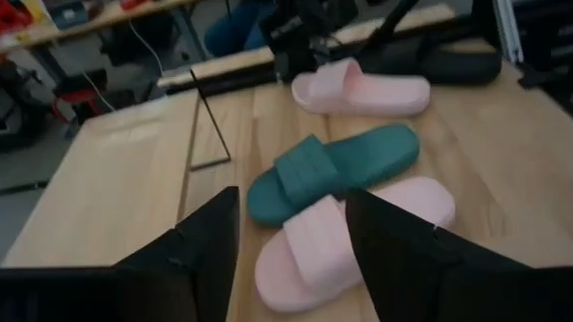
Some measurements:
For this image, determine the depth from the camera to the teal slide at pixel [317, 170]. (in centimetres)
Approx. 42.9 centimeters

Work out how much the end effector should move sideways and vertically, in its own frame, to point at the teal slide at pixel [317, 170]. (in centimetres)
5.8 centimeters right / 11.9 centimeters down

